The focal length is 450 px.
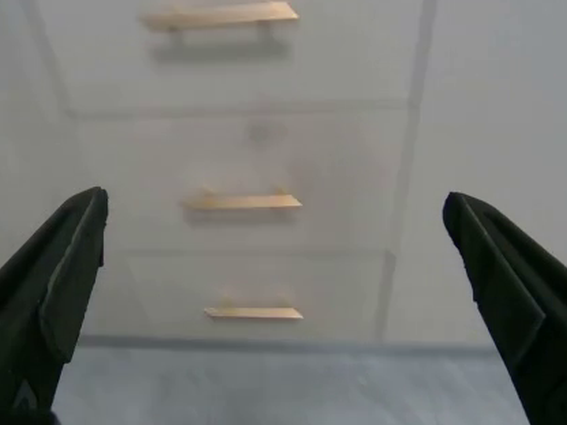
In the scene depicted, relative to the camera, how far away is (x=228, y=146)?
1.724 ft

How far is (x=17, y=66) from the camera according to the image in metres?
0.466

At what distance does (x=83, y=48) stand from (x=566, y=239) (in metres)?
0.626

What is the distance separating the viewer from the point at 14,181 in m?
0.570

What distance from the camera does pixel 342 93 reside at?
48.0 cm

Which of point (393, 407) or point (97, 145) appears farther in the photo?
point (393, 407)

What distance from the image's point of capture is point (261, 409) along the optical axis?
743 mm

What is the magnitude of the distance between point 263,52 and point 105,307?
515 millimetres

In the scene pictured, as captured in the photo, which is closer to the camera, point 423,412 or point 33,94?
point 33,94

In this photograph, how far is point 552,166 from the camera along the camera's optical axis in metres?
0.534

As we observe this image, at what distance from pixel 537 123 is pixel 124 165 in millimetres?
472

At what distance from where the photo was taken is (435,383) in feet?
2.512

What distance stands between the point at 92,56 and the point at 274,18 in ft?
0.648

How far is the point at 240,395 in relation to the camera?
0.761 metres

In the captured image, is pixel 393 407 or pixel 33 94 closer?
pixel 33 94

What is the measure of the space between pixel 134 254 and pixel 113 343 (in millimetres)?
291

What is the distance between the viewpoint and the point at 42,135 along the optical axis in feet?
1.711

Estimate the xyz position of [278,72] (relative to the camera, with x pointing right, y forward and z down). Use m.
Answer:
(-0.006, 0.467, -0.145)

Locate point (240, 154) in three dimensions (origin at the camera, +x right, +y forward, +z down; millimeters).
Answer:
(-52, 532, -69)

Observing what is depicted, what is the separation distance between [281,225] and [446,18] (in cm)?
30.4

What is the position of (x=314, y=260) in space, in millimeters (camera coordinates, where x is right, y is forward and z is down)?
(42, 645, 69)
